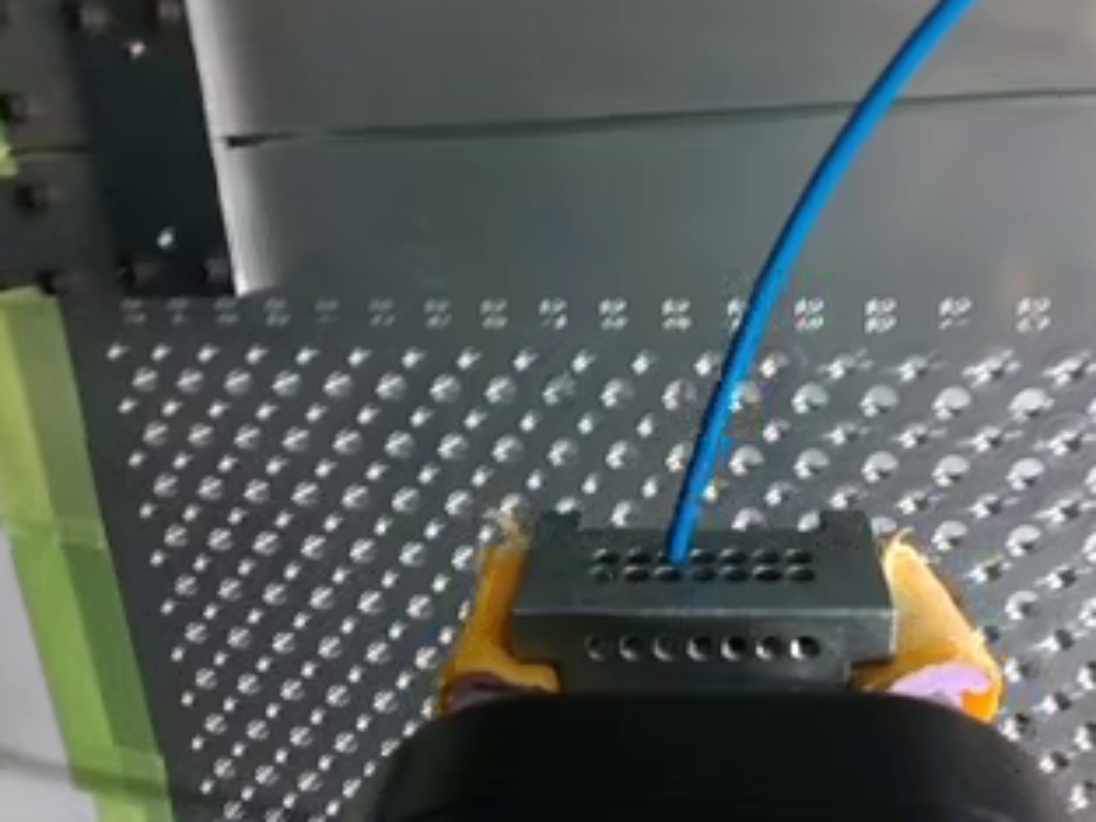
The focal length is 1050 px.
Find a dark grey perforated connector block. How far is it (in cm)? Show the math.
Pixel: (758, 617)
Endpoints: (516, 603), (891, 603)
Apparent size = 891 - 516 = 375 px
Actual size ≈ 4.2 cm
Distance from the camera = focal length * actual size / apparent size = 1050 * 4.2 / 375 = 11.8 cm
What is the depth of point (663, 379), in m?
0.317
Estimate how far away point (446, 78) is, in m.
0.310
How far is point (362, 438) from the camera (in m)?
0.356
